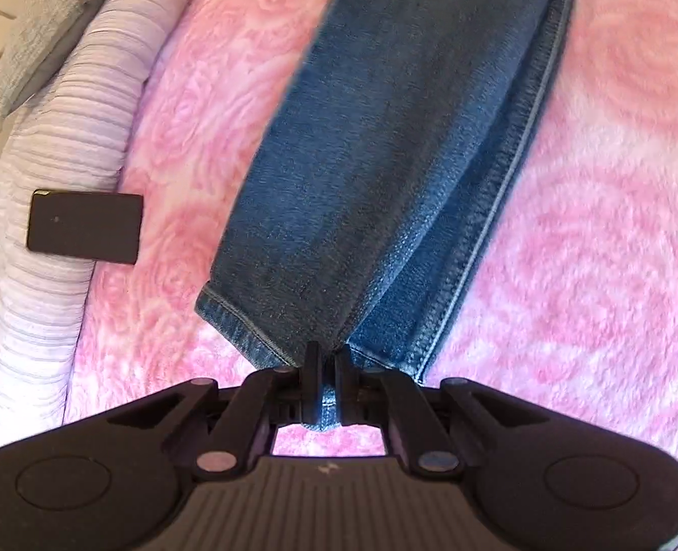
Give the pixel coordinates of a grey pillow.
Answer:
[46,25]

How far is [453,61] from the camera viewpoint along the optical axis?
169 millimetres

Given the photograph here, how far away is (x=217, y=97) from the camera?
11.65 inches

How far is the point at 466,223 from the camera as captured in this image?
17.2 cm

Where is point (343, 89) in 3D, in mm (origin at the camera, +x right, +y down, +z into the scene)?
(3, -106, 200)

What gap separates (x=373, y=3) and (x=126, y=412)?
0.247 meters

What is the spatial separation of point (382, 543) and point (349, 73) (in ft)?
0.719

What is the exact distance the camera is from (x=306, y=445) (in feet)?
0.703

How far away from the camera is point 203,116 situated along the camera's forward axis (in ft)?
0.992

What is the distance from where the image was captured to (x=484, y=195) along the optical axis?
0.554 ft

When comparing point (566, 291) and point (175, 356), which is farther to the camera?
point (175, 356)

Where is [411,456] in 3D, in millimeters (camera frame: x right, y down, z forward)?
(13, 34, 64)

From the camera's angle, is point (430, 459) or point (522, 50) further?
point (522, 50)

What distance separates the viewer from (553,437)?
2.49 inches

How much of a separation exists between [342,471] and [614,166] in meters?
0.173

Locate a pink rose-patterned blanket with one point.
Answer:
(588,268)

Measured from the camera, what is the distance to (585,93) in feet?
0.481

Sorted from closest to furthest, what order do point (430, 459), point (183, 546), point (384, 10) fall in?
1. point (183, 546)
2. point (430, 459)
3. point (384, 10)

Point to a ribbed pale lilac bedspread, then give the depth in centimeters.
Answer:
(38, 310), 34.4 centimeters

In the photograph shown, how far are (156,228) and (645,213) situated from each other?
36.5cm
